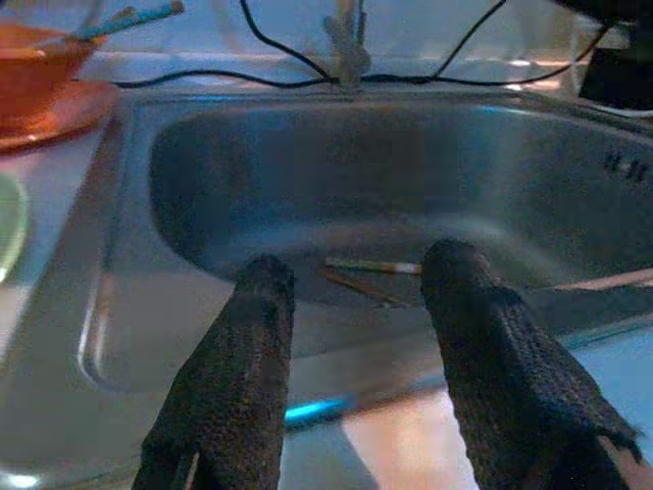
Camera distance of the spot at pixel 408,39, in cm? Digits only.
55.3
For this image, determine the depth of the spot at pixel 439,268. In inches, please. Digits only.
3.7
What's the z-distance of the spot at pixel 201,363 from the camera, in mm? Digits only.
67
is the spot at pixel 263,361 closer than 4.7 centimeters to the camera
no
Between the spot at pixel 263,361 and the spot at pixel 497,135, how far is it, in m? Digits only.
0.530
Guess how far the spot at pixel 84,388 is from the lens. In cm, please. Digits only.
11.3
